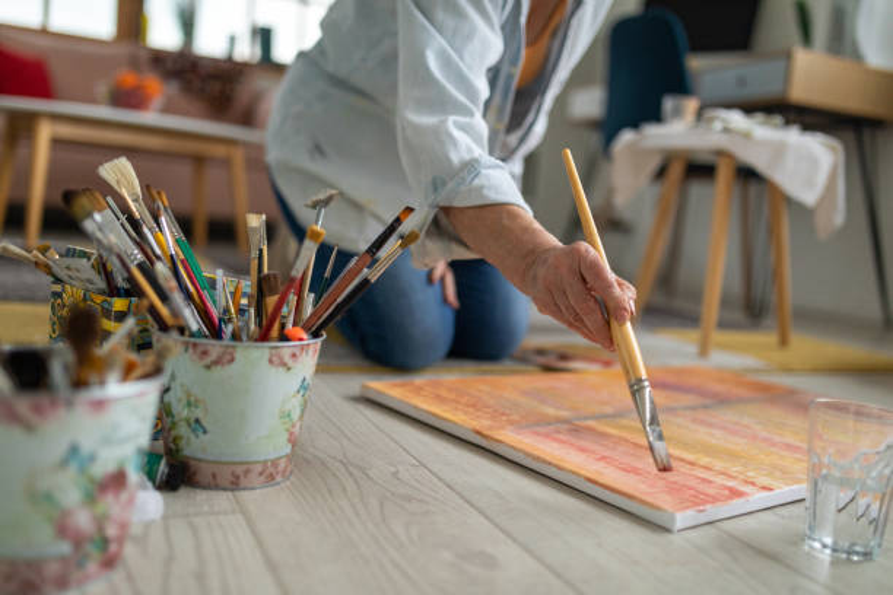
**Question:** Work out how far the floral patterned pot near (x=235, y=407) is from the camera's viewpoint. Report lengths in inches.
**Answer:** 33.0

**Question:** How much length does the drinking glass near (x=848, y=479) have in inches?
**Answer:** 4.2

**Question:** Before I pick it up, is the drinking glass near (x=848, y=479) wider than 4 inches? True or false?
**Answer:** False.

**Question:** Confirm or deny: the floral patterned pot near (x=235, y=407) is wider than 3.4 inches. True or false?
**Answer:** True.

